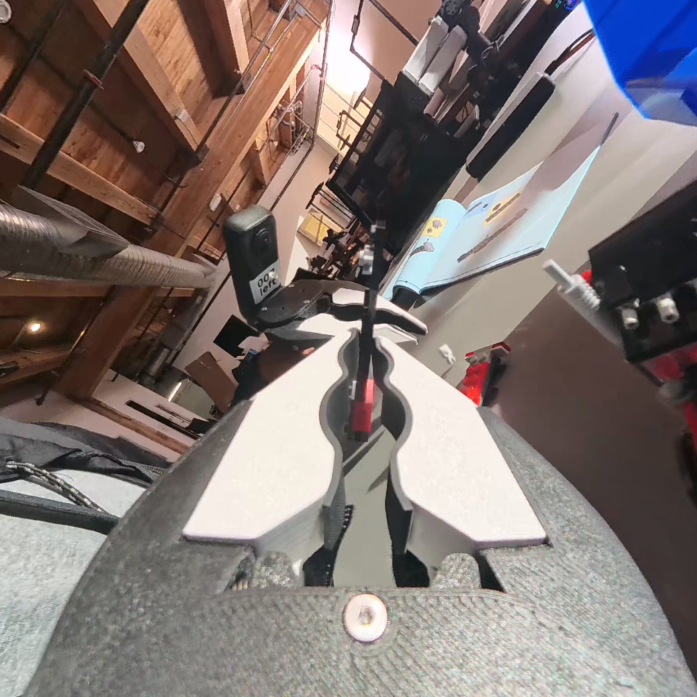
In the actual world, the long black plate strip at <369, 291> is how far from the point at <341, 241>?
435.4 cm

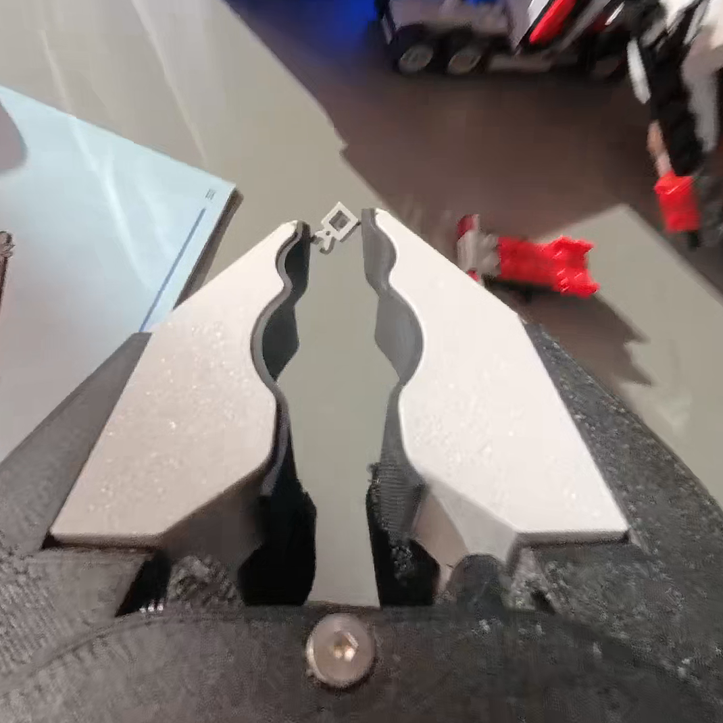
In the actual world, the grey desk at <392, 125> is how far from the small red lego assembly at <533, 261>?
8.2 cm

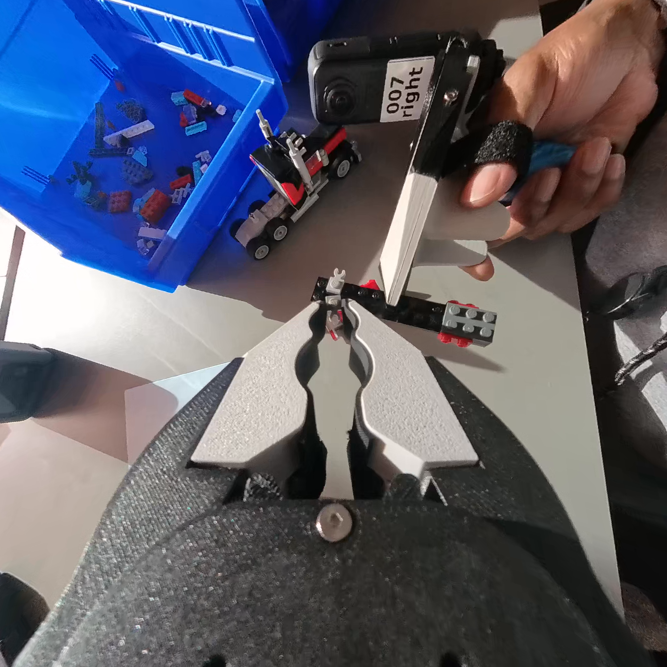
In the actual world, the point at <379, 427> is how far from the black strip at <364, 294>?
9.5 cm

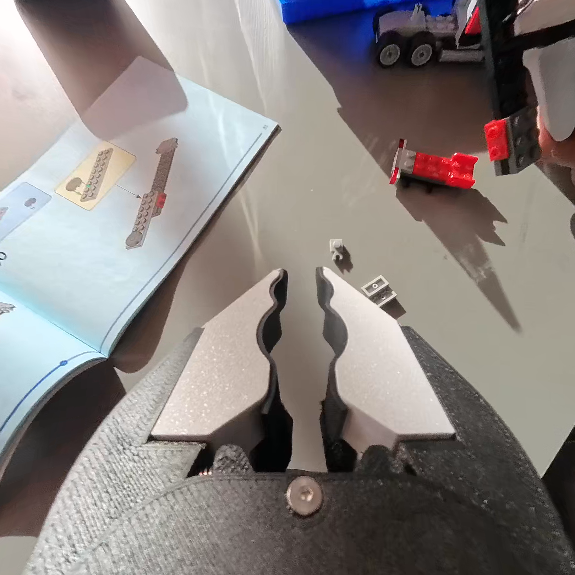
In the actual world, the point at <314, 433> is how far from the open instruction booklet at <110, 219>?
18.8 cm

